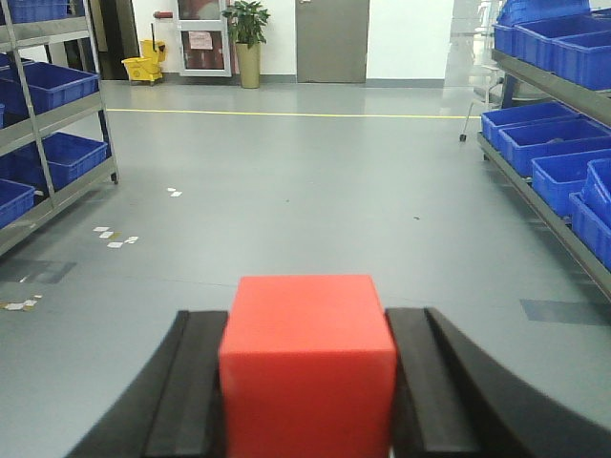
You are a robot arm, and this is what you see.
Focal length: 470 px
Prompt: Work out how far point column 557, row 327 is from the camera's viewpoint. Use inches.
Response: 64.7 inches or so.

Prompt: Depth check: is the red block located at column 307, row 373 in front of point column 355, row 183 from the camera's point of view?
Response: Yes

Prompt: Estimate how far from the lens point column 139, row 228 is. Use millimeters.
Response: It's 2367 millimeters away.

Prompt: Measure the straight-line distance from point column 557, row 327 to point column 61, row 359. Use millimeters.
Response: Straight line: 1657 millimeters.

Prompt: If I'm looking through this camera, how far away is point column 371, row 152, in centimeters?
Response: 338.0 centimeters from the camera.

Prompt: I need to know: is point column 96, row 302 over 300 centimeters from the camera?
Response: No

